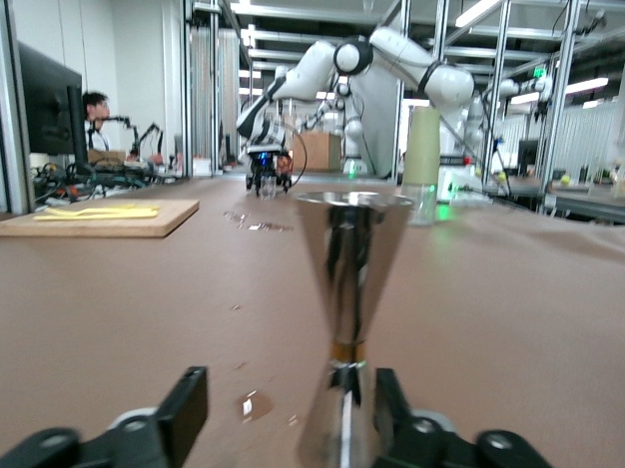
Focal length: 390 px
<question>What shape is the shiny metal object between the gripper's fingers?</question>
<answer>It is an hourglass shape, with two cones joined at a narrow middle.</answer>
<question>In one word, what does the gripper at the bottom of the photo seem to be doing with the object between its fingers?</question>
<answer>Grasping</answer>
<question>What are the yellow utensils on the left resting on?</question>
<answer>They are resting on a wooden board.</answer>
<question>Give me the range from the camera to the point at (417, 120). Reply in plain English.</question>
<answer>752 millimetres, roughly.</answer>
